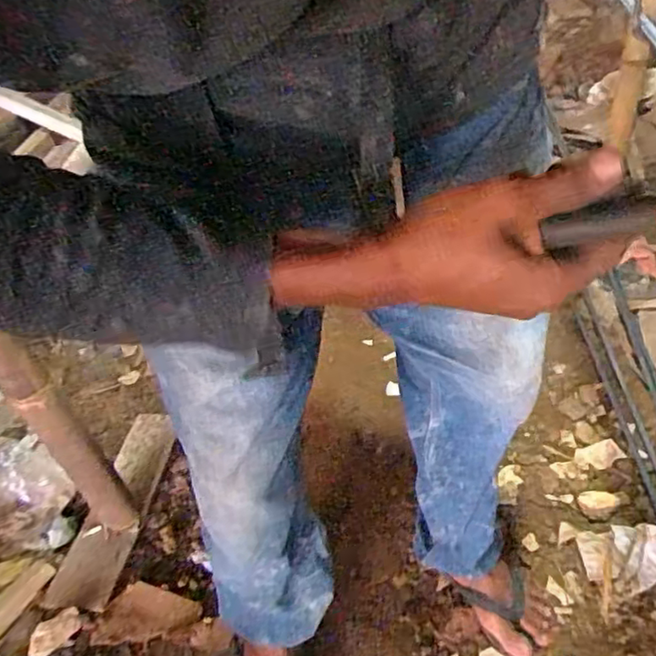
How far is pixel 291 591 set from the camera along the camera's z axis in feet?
2.48

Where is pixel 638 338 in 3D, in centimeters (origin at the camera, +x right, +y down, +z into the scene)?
(70.8, 2.2, 138.4)

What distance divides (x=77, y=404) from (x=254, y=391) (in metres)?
0.80

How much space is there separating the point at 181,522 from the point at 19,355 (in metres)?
0.40

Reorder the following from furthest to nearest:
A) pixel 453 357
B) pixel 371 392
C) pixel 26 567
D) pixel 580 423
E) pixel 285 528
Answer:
pixel 371 392 → pixel 580 423 → pixel 26 567 → pixel 453 357 → pixel 285 528

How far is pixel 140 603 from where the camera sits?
0.97 metres

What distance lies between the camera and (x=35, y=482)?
106.3cm

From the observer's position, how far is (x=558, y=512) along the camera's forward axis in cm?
105.2

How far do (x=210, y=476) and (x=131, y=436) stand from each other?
718mm

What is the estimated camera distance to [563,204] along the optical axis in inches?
13.10

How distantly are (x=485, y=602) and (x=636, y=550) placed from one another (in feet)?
0.88

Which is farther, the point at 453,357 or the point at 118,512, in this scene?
the point at 118,512

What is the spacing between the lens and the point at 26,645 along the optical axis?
0.92m

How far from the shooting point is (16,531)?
105.6 cm

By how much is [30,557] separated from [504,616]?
0.73 m

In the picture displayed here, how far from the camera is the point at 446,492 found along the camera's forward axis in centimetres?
83.8

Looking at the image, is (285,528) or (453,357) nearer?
(285,528)

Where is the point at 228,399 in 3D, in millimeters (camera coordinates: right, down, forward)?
(-78, 58, 524)

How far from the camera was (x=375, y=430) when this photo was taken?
1.34 m

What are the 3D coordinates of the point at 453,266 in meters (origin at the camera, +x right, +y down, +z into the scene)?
(0.066, -0.032, 0.329)

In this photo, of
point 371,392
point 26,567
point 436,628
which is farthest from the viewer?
point 371,392

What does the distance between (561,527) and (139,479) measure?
72.5 centimetres

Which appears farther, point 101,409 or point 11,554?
point 101,409
